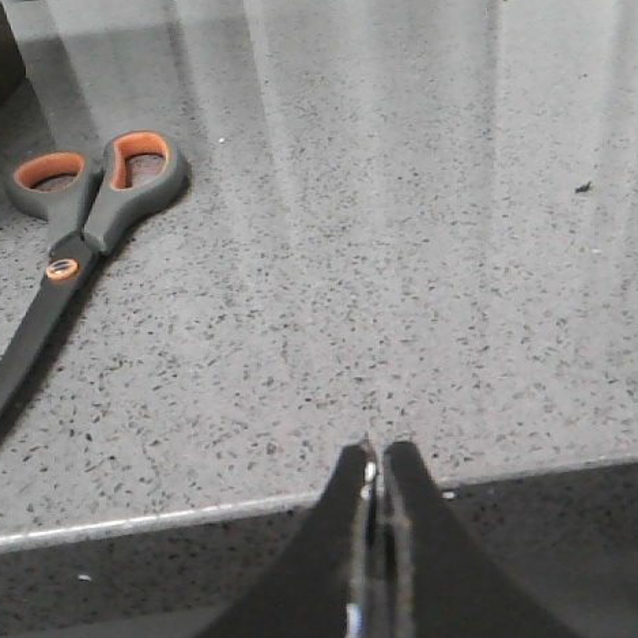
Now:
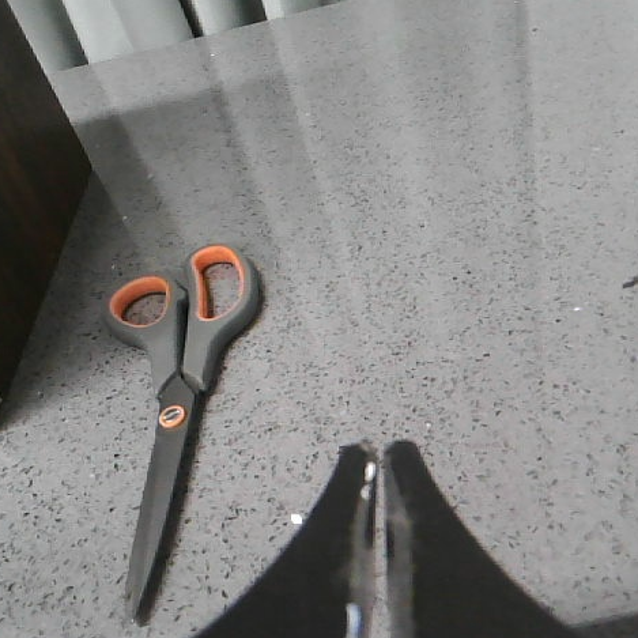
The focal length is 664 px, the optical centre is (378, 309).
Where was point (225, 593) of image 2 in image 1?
[89, 436]
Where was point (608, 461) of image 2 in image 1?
[546, 332]
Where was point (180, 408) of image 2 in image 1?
[72, 262]
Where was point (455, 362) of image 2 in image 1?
[390, 245]
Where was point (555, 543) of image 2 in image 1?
[480, 401]
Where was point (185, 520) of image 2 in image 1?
[58, 368]
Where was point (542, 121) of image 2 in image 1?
[505, 64]
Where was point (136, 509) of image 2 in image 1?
[0, 357]
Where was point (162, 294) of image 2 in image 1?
[76, 171]
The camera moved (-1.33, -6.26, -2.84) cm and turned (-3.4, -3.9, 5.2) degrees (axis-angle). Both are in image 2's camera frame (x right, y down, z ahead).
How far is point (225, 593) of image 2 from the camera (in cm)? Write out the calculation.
Same point in image 1: (89, 436)
Lens distortion: small
Corrected for the turn = (89, 436) rotated by (3.4, 3.9, -5.2) degrees = (154, 416)
Shift in y = 416 − 593 = -177 px
Pixels from centre = 416 − 309 = 107 px
Depth = (focal length × move down − pixels from centre × move ahead) ÷ shift = (664 × (-6.26) − 107 × (-2.84)) ÷ (-177) = (-4156.64 − (-303.88)) ÷ (-177) = -3852.76 ÷ (-177) = 21.8 cm
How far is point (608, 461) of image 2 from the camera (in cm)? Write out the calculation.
Same point in image 1: (546, 332)
Lens distortion: small
Corrected for the turn = (546, 332) rotated by (3.4, 3.9, -5.2) degrees = (595, 275)
Shift in y = 275 − 461 = -186 px
Pixels from centre = 275 − 309 = -34 px
Depth = (focal length × move down − pixels from centre × move ahead) ÷ shift = (664 × (-6.26) − (-34) × (-2.84)) ÷ (-186) = (-4156.64 − 96.56) ÷ (-186) = -4253.2 ÷ (-186) = 22.9 cm
